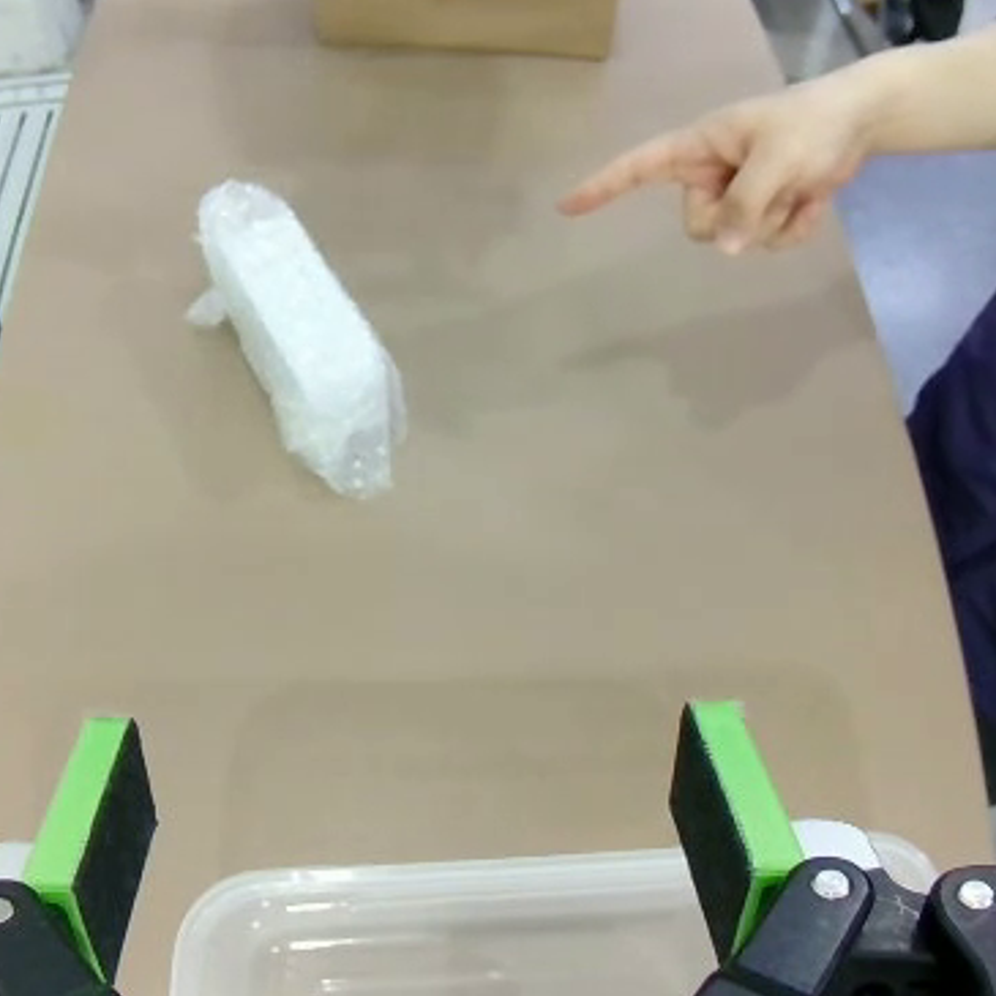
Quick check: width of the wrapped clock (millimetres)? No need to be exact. 71mm.
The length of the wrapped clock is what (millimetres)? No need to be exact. 201mm.
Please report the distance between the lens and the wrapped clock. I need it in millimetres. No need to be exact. 537mm.
